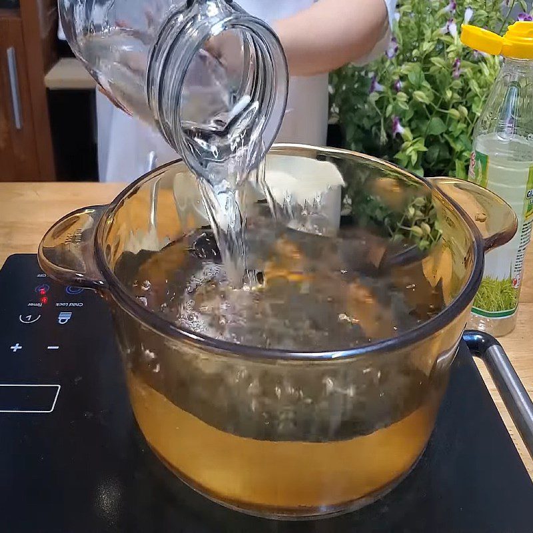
foreground pick, the pot rim at pixel (289, 354) vs the pot handle at pixel (482, 210): The pot rim.
point (204, 236) observed depth: 31.5 in.
point (165, 200) depth value: 30.6 in.
point (274, 292) range from camera: 31.0 in.
